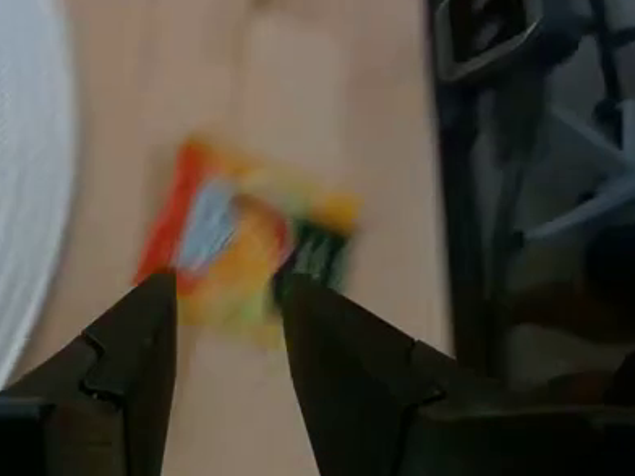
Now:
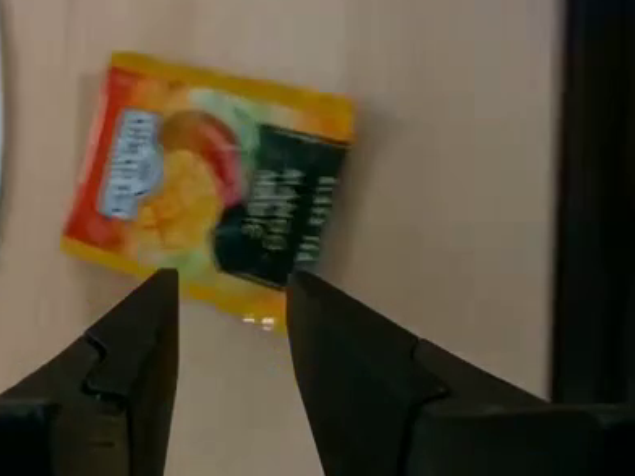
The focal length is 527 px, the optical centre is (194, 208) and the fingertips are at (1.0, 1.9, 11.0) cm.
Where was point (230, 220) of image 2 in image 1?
[278, 279]
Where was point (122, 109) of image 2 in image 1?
[195, 183]
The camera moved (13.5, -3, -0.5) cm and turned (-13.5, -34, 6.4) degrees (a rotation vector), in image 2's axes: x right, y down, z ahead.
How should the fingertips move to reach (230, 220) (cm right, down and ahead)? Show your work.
Same point in image 1: (278, 279)
Lens distortion: small
Without the rotation = (278, 279) rotated by (13.5, 34, -6.4) degrees = (690, 117)
Parallax in x = 690 - 230 = 460 px
Pixels from centre = 690 - 194 = 496 px
Depth = (focal length * move right - pixels from centre * move ahead) / parallax = (527 * 13.5 - 496 * (-0.5)) / 460 = (7114.5 - (-248)) / 460 = 7362.5 / 460 = 16.0 cm
Right of the camera = (x - centre x) * depth / focal length = (230 - 194) * 16.0 / 527 = 1.1 cm
Down from the camera = (y - centre y) * depth / focal length = (220 - 208) * 16.0 / 527 = 0.4 cm
From the fingertips = (right, down, depth) - fingertips = (1.1, 0.4, 16.0) - (1.0, 1.9, 11.0) = (0.1, -1.5, 5.0) cm
Between the fingers? no
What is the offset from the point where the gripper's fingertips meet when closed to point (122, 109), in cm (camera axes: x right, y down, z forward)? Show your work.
Same point in image 1: (195, 183)
Lens distortion: small
Without the rotation = (195, 183) rotated by (13.5, 34, -6.4) degrees = (548, 10)
Parallax in x = 548 - 122 = 426 px
Pixels from centre = 548 - 194 = 354 px
Depth = (focal length * move right - pixels from centre * move ahead) / parallax = (527 * 13.5 - 354 * (-0.5)) / 426 = (7114.5 - (-177)) / 426 = 7291.5 / 426 = 17.1 cm
Right of the camera = (x - centre x) * depth / focal length = (122 - 194) * 17.1 / 527 = -2.3 cm
Down from the camera = (y - centre y) * depth / focal length = (109 - 208) * 17.1 / 527 = -3.2 cm
From the fingertips = (right, down, depth) - fingertips = (-2.3, -3.2, 17.1) - (1.0, 1.9, 11.0) = (-3.3, -5.1, 6.1) cm
Between the fingers? no
